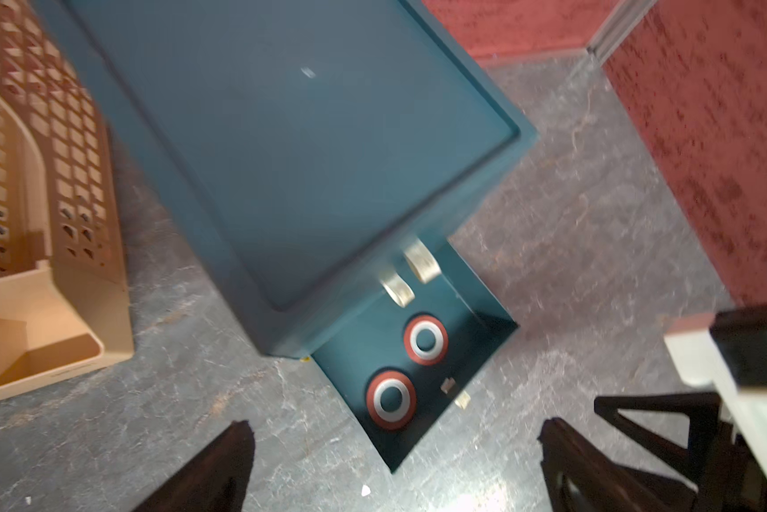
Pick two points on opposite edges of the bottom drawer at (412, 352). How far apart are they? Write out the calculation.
True span ≈ 19.3 cm
Opposite edges: (353, 413), (482, 283)
Span in the image = √((482 - 353)² + (413 - 283)²) = 183 px
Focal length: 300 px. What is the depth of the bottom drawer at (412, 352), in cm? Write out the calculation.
Depth = focal length · true span / span in the image = 300 · 19.3 / 183 = 31.6 cm
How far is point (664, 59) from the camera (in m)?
0.52
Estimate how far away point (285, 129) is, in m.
0.15
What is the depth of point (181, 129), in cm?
14.0
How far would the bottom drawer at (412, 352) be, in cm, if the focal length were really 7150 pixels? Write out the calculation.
Depth = focal length · true span / span in the image = 7150 · 19.3 / 183 = 754.1 cm
